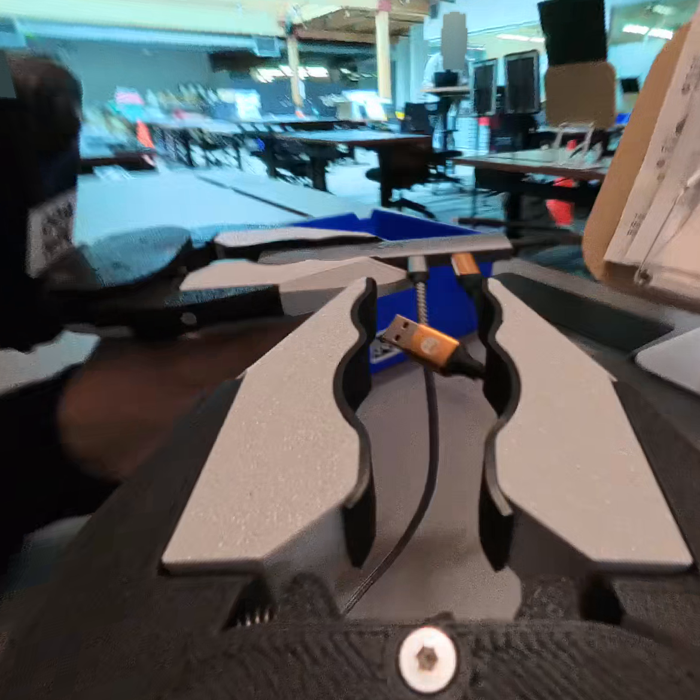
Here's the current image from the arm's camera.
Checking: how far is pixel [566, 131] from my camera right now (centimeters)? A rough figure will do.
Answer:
Somewhere near 183 centimeters.
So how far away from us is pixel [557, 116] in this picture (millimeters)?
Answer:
Somewhere near 1828 millimeters.
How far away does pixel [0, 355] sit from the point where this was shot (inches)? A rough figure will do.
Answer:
It's 21 inches away.
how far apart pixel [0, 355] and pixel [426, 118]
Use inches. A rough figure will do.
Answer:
About 166 inches apart.
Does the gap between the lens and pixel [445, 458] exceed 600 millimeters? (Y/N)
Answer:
N.
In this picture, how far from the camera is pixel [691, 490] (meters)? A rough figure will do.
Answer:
The depth is 0.07 meters.
